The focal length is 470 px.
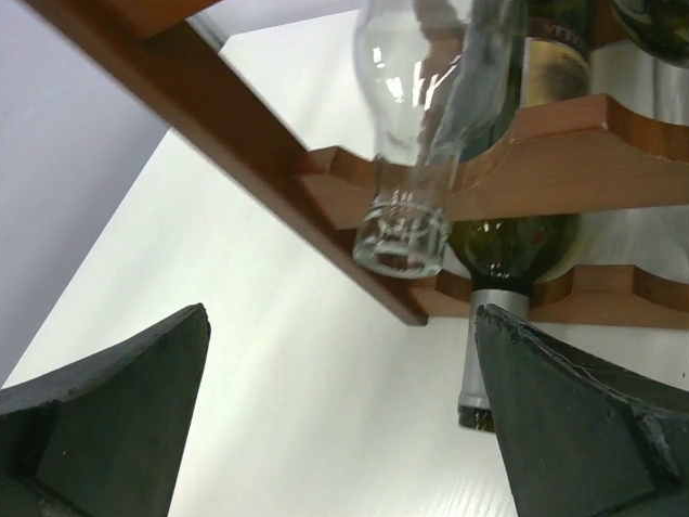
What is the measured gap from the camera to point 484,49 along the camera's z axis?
0.515 ft

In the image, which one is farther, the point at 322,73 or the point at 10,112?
the point at 10,112

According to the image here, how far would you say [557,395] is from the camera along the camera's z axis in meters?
0.092

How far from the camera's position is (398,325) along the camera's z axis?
1.019ft

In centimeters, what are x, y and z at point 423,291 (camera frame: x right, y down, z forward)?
(4.5, 1.9, 26.8)

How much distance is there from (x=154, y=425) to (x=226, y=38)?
28.37 inches

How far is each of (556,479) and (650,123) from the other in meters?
0.105

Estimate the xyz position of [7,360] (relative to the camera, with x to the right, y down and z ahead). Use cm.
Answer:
(-44.1, 13.3, 60.8)

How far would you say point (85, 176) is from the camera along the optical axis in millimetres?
640

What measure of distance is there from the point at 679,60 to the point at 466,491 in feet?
0.692

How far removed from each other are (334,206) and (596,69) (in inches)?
9.17

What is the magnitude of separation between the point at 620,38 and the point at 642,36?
0.684 ft

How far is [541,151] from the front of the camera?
0.463 feet

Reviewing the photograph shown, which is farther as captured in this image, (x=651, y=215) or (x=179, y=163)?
(x=179, y=163)

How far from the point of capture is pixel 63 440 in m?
0.073

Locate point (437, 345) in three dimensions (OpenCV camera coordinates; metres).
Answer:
(0.057, 0.054, 0.289)

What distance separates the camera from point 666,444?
6.1 cm

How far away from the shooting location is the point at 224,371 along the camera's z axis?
375 millimetres

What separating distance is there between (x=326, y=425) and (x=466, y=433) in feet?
0.305

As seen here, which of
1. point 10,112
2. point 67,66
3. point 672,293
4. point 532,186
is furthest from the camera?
point 67,66

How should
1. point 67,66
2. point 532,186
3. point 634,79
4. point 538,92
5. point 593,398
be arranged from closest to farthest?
point 593,398 → point 532,186 → point 538,92 → point 634,79 → point 67,66

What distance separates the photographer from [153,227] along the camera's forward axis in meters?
0.549

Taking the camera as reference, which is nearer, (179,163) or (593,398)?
(593,398)
